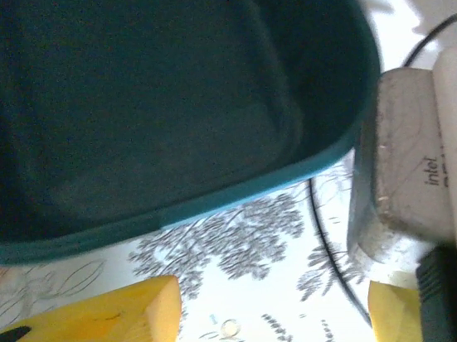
In the camera picture, the jaws need to travel toward the teal tray near (x=167, y=97) by going up.
The side-to-side move that centers the gripper on the teal tray near (x=167, y=97) is 5.4cm to the left.
In the pointing direction, the distance still to close between the jaws and the teal tray near (x=167, y=97) is 9.7cm.
